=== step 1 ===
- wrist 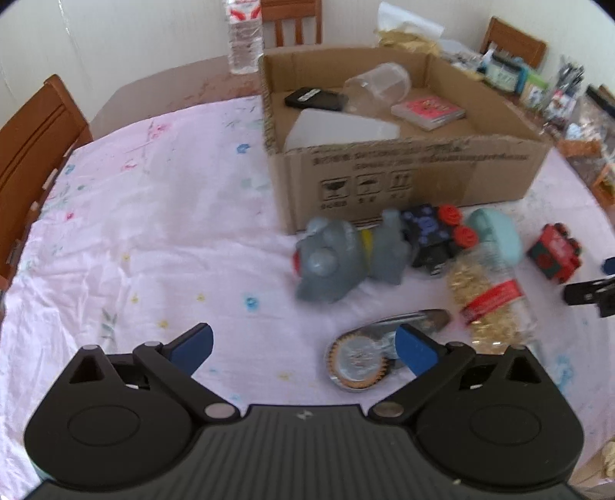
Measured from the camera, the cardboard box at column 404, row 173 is 0.181 meters away.
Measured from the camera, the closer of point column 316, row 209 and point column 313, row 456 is point column 313, row 456.
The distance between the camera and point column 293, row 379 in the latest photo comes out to 0.161 meters.
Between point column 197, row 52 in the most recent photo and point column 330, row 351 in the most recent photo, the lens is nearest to point column 330, row 351 in the most recent photo.
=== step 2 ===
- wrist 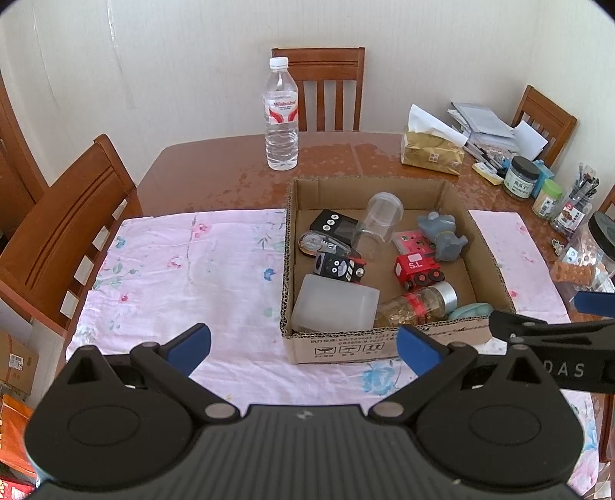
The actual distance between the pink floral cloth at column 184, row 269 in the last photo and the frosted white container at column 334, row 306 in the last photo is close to 0.228 meters.
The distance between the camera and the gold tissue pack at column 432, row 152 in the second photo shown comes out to 0.511 meters.
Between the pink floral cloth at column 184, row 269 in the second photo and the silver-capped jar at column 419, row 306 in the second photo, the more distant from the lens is the pink floral cloth.
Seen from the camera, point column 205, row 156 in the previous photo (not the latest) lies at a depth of 0.278 meters.
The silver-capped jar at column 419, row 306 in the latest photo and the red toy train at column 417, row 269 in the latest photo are 0.060 meters apart.
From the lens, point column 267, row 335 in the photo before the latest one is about 0.176 meters away.
